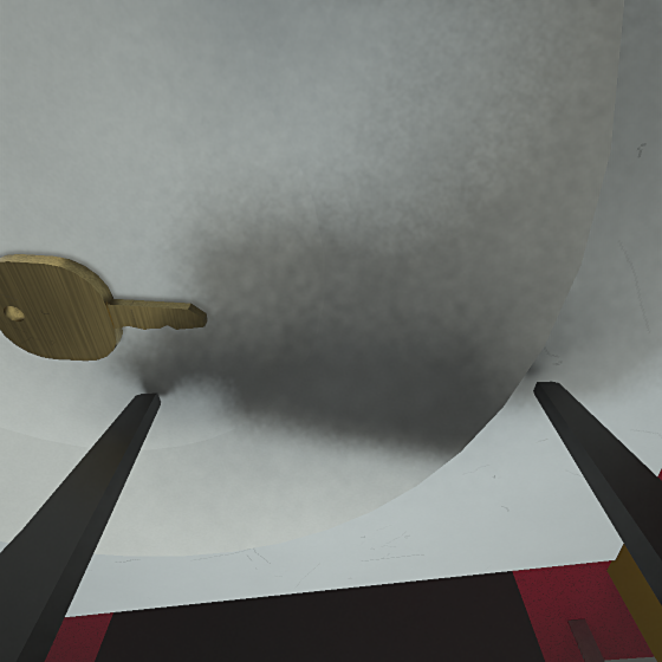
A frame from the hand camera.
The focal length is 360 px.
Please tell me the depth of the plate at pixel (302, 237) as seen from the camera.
7.2cm
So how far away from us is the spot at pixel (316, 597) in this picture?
46.6cm
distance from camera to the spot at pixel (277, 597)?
47.7cm
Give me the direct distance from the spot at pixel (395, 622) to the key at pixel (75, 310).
50.9cm
